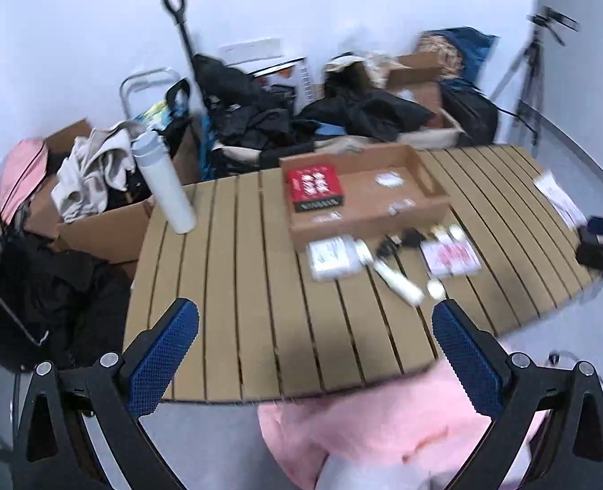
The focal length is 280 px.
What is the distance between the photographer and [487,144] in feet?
2.279

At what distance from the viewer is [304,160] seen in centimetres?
59.1

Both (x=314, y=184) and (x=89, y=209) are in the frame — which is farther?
(x=89, y=209)

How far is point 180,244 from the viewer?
553 mm

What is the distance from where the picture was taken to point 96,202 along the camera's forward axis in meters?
0.652

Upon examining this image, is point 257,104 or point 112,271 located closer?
point 112,271

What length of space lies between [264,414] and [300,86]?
1029 millimetres

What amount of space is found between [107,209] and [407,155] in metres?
0.847

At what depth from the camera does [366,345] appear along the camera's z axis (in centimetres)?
39.3

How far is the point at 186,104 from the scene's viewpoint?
86.0cm

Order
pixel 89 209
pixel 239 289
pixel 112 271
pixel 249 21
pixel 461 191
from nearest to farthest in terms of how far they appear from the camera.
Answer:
1. pixel 239 289
2. pixel 461 191
3. pixel 89 209
4. pixel 112 271
5. pixel 249 21

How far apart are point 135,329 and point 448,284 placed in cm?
57.2

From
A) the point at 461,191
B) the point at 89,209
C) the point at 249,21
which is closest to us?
the point at 461,191

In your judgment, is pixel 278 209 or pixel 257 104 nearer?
pixel 278 209

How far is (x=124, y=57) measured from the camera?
0.756m

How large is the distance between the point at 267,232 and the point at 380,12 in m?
0.969

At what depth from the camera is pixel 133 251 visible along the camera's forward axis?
74.1cm

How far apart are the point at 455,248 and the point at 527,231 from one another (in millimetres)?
231

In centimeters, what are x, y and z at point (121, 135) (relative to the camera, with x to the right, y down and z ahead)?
(-51.9, -29.9, 62.7)

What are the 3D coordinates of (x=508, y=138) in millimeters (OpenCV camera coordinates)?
(1259, -623, 1250)

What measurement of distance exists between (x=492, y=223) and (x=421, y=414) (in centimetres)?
44.5

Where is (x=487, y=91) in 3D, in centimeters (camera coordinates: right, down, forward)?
(93.6, -75.6, 100.7)

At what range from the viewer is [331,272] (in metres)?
0.445
